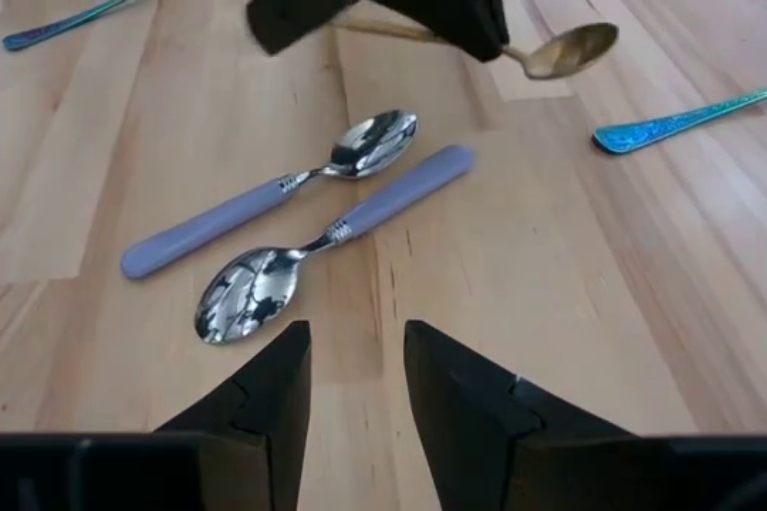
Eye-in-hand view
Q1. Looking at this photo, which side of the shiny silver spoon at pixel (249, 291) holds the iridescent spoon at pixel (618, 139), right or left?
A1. right

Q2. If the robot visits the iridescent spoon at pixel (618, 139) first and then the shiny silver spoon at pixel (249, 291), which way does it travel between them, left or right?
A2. left

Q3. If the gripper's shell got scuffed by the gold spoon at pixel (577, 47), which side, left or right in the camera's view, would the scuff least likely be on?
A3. left

